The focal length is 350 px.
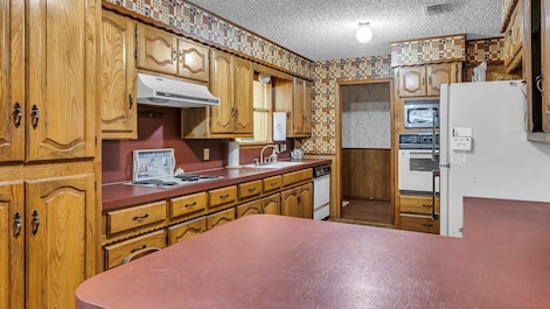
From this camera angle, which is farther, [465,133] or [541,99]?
[465,133]

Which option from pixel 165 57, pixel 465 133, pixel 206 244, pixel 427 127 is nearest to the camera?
pixel 206 244

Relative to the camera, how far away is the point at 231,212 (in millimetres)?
2984

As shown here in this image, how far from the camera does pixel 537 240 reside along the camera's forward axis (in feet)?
4.07

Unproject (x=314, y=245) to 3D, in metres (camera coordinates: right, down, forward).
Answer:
(0.14, 0.31, 1.18)

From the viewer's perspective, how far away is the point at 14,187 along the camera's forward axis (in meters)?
1.51

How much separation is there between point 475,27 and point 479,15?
15.7 inches

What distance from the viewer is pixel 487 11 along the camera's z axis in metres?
2.96

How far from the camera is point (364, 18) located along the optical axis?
10.6 feet

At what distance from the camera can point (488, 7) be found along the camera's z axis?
288 cm

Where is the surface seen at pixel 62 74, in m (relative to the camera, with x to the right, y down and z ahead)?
(-0.97, -0.37, 1.64)

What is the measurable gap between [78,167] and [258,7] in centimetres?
205

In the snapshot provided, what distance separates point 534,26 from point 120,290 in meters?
2.11

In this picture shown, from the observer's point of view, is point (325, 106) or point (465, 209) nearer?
point (465, 209)

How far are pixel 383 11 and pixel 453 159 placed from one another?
155cm

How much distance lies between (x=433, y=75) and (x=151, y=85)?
3123mm

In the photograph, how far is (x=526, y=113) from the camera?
196cm

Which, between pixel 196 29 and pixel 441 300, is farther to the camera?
pixel 196 29

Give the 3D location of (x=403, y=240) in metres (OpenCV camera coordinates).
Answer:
(0.45, 0.30, 1.21)

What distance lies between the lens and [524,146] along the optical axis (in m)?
2.06

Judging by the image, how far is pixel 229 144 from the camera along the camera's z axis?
3.95m

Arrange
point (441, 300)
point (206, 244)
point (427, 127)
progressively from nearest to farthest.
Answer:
1. point (441, 300)
2. point (206, 244)
3. point (427, 127)

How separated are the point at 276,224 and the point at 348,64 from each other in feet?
13.2
